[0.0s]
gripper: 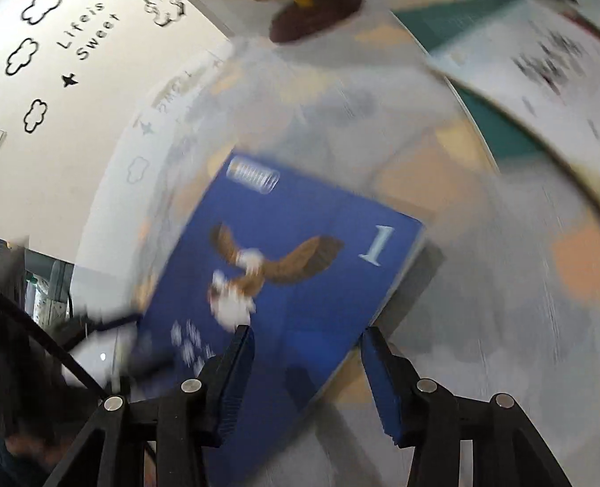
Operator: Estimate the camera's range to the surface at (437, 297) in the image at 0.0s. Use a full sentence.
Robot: The range from the camera to the surface at (437, 297) in the image at 0.0s is 11.8 centimeters.
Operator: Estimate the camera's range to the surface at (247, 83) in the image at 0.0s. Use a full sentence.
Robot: The distance between the lens and the surface at (247, 83) in the image at 0.0s is 27.0 centimeters.
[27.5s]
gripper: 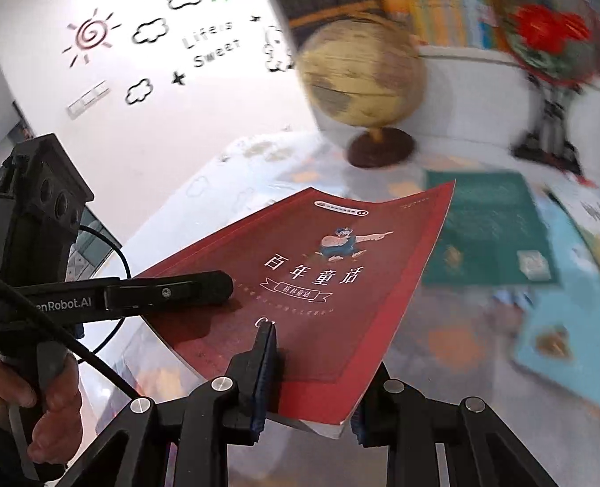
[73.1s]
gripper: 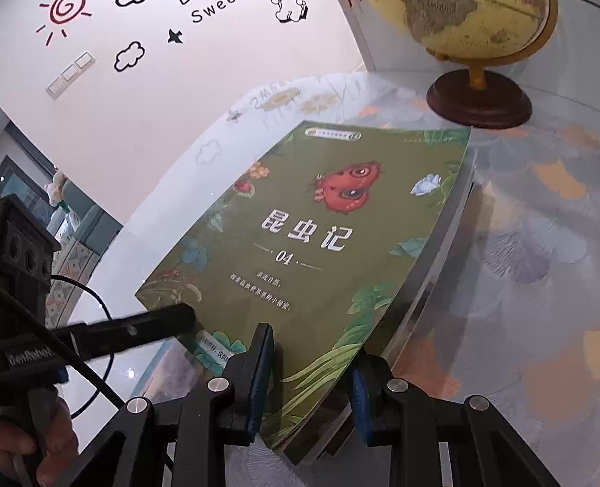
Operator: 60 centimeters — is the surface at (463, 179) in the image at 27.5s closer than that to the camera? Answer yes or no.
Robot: yes
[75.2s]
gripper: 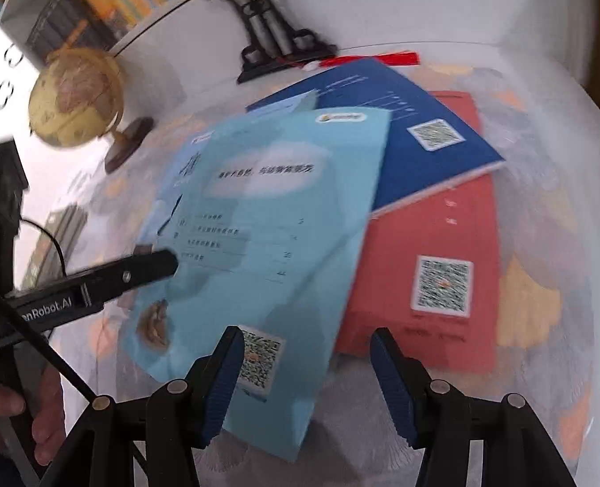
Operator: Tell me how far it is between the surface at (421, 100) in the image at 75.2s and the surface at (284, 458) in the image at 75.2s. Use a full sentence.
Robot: The segment joining the surface at (421, 100) in the image at 75.2s and the surface at (284, 458) in the image at 75.2s has a length of 26.9 centimeters.
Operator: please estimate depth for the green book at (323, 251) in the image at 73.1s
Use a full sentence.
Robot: The photo places the green book at (323, 251) in the image at 73.1s at a depth of 15.0 centimeters.
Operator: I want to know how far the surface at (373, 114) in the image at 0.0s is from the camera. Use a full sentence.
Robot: The surface at (373, 114) in the image at 0.0s has a depth from the camera of 16.8 centimeters.
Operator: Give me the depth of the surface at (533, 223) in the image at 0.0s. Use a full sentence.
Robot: Relative to the camera, the surface at (533, 223) in the image at 0.0s sits at a depth of 10.1 centimeters.
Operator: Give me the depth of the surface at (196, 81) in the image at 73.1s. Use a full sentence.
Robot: The surface at (196, 81) in the image at 73.1s appears at a camera distance of 116.5 centimeters.
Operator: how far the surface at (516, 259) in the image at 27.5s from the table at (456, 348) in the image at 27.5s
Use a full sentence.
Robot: The direct distance between the surface at (516, 259) in the image at 27.5s and the table at (456, 348) in the image at 27.5s works out to 11.8 centimeters.
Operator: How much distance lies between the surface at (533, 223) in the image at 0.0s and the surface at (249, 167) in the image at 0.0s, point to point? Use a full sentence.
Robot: The actual distance between the surface at (533, 223) in the image at 0.0s and the surface at (249, 167) in the image at 0.0s is close to 19.1 centimeters.
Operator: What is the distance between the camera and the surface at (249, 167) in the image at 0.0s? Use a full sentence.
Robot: The camera sees the surface at (249, 167) in the image at 0.0s at a depth of 20.1 centimeters.
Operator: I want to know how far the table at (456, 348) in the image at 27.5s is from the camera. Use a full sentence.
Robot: From where the picture was taken, the table at (456, 348) in the image at 27.5s is about 20.0 centimeters away.
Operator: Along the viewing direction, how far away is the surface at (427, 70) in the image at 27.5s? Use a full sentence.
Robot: Looking through the camera, the surface at (427, 70) in the image at 27.5s is about 38.9 centimeters away.
